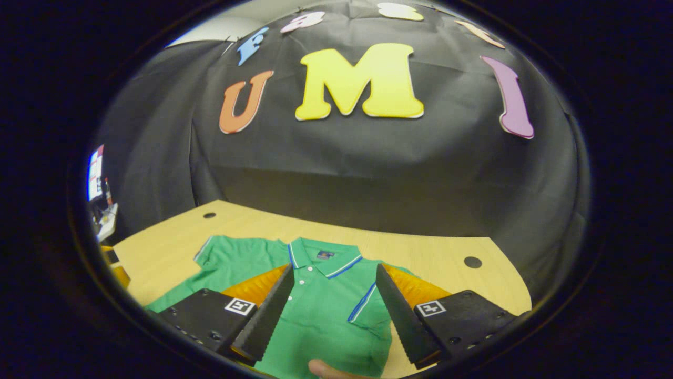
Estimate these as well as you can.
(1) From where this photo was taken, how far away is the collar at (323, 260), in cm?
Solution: 33.4cm.
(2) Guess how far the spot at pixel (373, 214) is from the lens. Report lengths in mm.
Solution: 456mm.
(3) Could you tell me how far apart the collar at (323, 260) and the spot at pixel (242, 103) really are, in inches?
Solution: 26.9in.
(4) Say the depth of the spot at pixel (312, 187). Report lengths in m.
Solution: 0.472m.
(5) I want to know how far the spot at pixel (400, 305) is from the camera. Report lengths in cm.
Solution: 7.8cm.
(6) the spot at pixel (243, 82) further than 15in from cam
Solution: Yes.
